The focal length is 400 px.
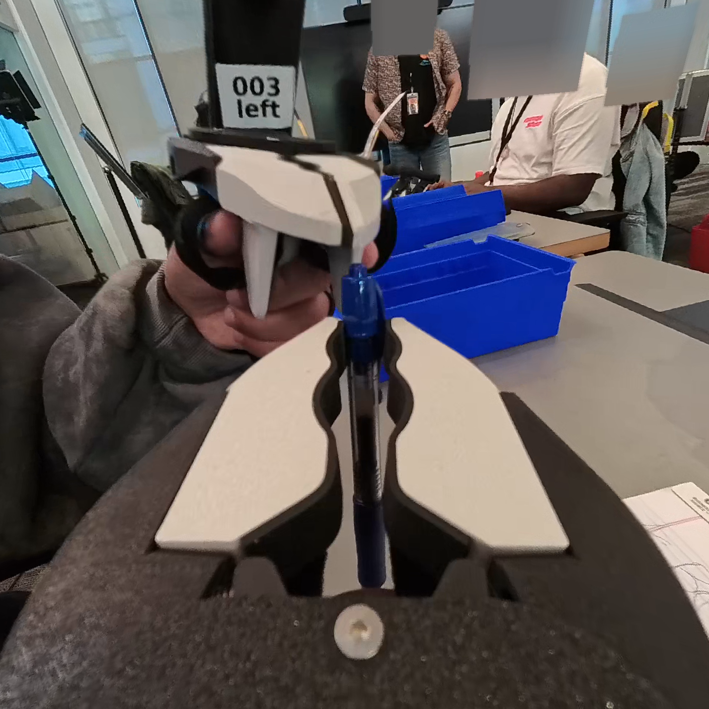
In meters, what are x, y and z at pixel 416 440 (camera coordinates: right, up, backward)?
(0.013, -0.018, -0.081)

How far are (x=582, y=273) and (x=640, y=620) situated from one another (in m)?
0.780

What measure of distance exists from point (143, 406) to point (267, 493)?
26.6 cm

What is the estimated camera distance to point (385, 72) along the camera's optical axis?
2974 millimetres

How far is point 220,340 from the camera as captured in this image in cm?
25.2

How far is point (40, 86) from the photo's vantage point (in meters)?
3.799

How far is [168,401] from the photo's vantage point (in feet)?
0.979

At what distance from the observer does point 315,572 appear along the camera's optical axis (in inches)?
11.48

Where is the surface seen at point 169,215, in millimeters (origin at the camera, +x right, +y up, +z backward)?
(-1018, 768, -2237)

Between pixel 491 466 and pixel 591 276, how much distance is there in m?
0.747

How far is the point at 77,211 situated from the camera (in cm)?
414.3

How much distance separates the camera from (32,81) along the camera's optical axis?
3.796 meters

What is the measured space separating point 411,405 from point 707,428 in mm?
399

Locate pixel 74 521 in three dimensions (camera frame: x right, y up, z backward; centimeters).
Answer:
(-23.8, -14.2, -34.8)

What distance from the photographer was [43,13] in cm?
374.0

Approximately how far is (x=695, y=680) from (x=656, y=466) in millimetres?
348

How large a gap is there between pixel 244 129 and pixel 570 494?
9.04 inches

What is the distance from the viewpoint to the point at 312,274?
0.658ft
